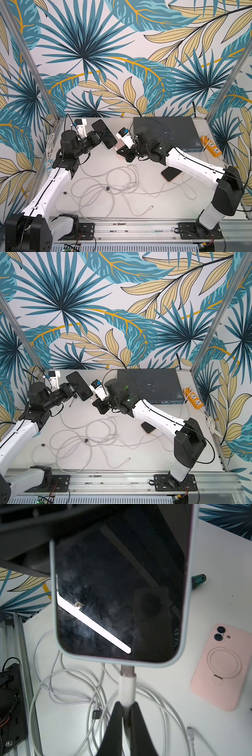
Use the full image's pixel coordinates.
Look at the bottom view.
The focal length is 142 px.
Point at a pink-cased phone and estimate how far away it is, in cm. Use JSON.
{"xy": [224, 667], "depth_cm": 27.3}
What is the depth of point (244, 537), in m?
0.422
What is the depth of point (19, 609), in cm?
55.1
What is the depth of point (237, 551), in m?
0.389
